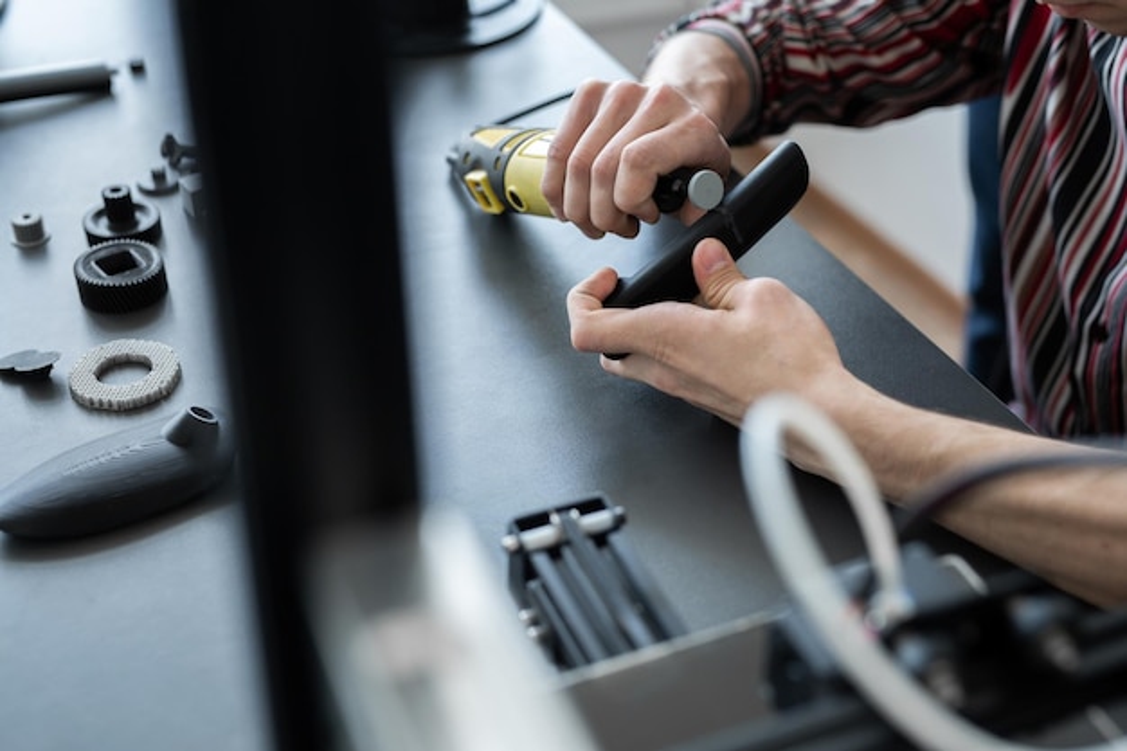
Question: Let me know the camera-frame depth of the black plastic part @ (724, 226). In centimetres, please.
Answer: 124.4 centimetres

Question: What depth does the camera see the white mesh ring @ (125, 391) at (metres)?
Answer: 1.226 metres

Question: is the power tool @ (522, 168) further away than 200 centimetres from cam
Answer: Nope

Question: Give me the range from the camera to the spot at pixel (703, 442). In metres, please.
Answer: 1.201 metres

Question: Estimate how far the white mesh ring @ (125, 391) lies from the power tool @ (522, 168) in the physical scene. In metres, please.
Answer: 0.305 metres

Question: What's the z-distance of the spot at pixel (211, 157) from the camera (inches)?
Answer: 29.6 inches

